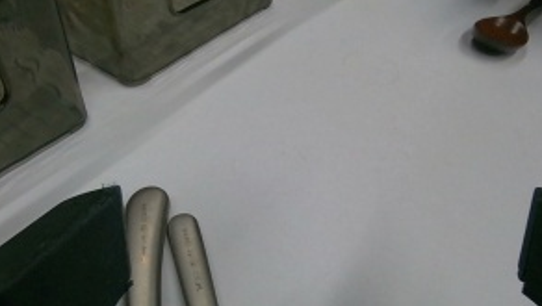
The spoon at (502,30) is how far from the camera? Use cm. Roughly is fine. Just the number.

31

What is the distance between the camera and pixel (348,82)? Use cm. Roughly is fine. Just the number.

27

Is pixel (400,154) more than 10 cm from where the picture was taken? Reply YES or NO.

YES

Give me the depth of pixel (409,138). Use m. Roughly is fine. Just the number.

0.24

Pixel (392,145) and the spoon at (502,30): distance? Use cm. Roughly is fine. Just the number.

16

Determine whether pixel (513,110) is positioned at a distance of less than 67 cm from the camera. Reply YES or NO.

YES

